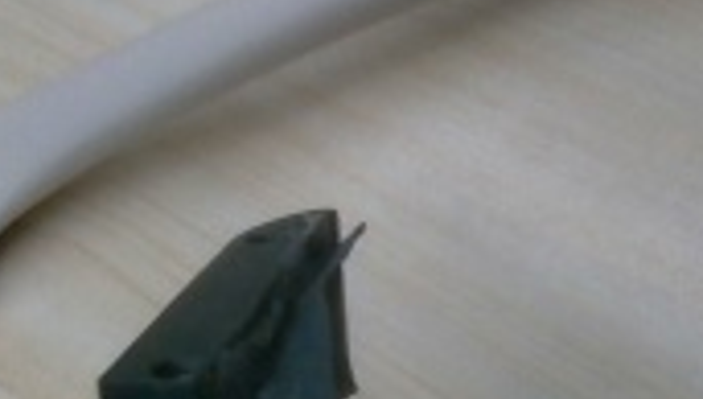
Point (x=450, y=261) lies at roughly 13.5 cm from the camera.
The distance separating point (x=548, y=47) and point (x=680, y=117) is roughly 2.5 cm.
Point (x=372, y=47) appears at a camera distance of 15.4 cm.
In camera coordinates, point (x=676, y=14) has a depth of 13.9 cm.
